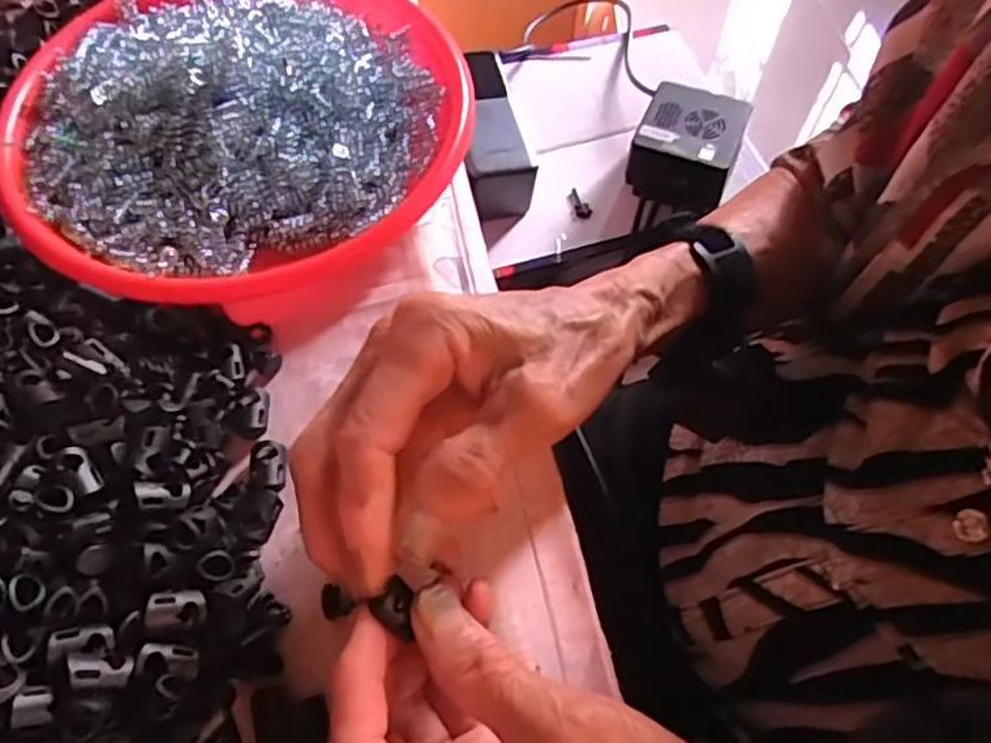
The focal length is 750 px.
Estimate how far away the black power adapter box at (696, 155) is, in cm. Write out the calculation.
Opposite edges: (703, 89), (667, 205)
True size ≈ 9.4 cm
Size in pixels = sqrt((703 - 667)^2 + (205 - 89)^2) = 121 px
Distance from the camera = focal length * true size / size in pixels = 750 * 9.4 / 121 = 58.3 cm
